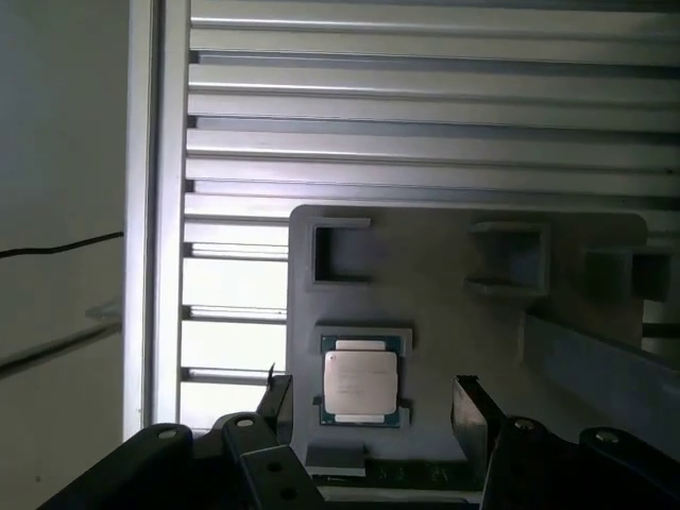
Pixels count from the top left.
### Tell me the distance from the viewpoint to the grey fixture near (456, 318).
25.5 centimeters

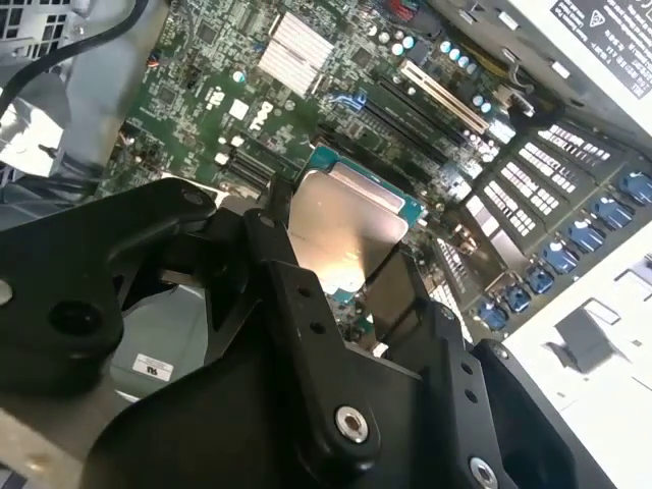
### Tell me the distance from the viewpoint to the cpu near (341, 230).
14.1 centimeters

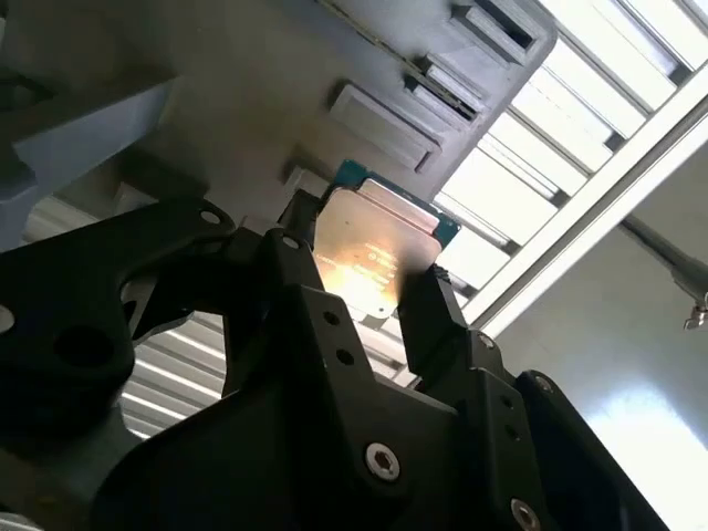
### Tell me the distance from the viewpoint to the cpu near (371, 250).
14.1 centimeters

